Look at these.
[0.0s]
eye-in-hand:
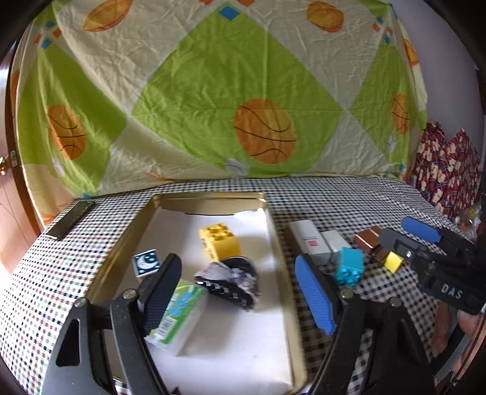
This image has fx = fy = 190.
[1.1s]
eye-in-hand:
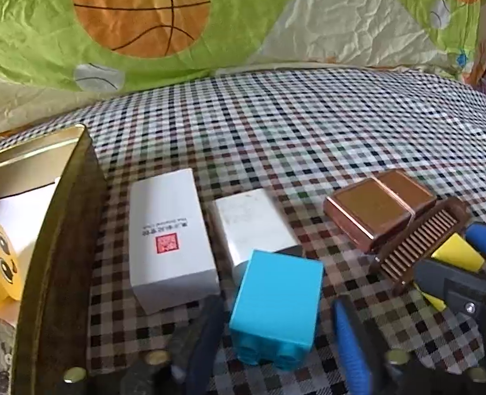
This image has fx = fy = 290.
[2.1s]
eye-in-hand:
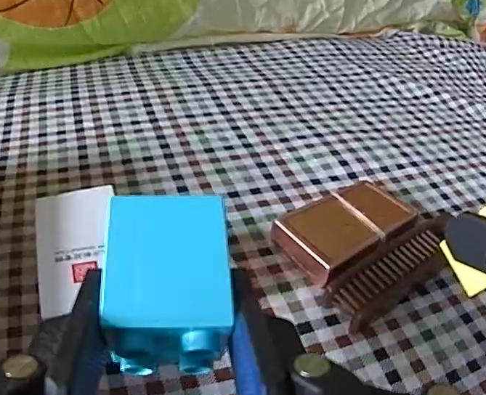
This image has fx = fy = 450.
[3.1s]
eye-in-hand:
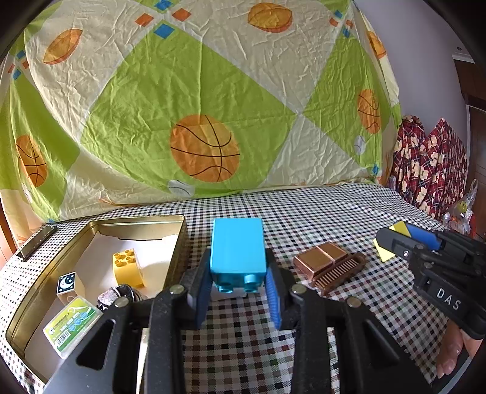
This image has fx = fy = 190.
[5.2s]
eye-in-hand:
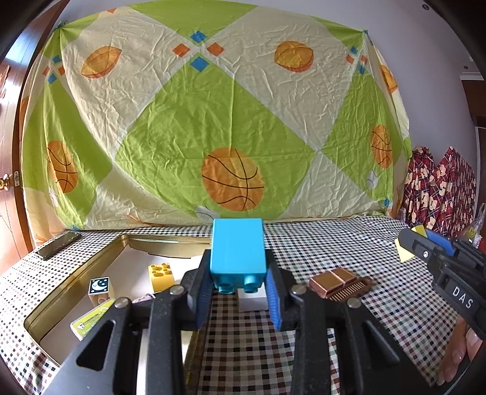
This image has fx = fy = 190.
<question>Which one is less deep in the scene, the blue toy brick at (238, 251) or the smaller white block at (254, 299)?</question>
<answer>the blue toy brick</answer>
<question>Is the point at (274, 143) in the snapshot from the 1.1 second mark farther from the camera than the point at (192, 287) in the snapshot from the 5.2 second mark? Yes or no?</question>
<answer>yes</answer>
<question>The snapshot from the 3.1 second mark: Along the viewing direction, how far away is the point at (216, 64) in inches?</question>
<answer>approx. 12.5 inches</answer>
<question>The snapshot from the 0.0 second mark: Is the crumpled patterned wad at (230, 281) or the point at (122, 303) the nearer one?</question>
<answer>the point at (122, 303)</answer>
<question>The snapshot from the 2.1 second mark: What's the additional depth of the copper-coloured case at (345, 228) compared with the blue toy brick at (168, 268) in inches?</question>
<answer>approx. 4.4 inches</answer>
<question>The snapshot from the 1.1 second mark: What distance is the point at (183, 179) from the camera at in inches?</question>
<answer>approx. 6.5 inches</answer>
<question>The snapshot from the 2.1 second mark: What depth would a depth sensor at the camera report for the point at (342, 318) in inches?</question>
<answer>approx. 7.7 inches</answer>
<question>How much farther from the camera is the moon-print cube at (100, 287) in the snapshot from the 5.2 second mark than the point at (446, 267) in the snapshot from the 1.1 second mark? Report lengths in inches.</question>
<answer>3.1 inches</answer>
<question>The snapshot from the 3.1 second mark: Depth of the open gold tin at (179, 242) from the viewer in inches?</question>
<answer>approx. 8.8 inches</answer>
